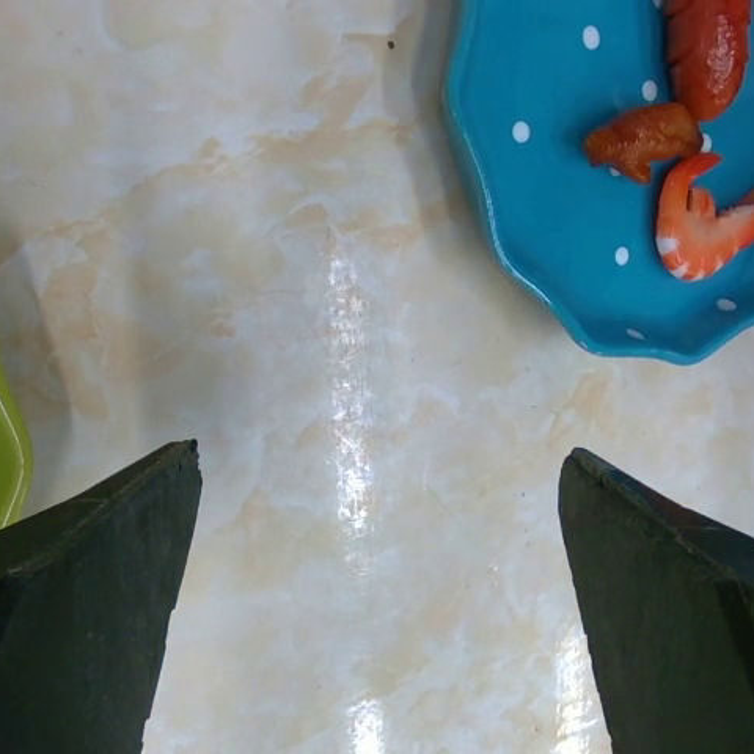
1. After a forward step of 28 centimeters, would the gripper's fingertips sit beyond the shrimp near <706, 234>? Answer yes or no.
yes
2. Quick one: in the image, is the shrimp near <706, 234> right of the plate near <558, 63> or left of it?
right
3. Starting at the plate near <558, 63> in the picture, would you move down or up to reach the shrimp near <706, 234>?
down
4. Would the gripper fingertips overshoot the plate near <558, 63> given a forward move of 7 centimeters? Answer yes or no.
no
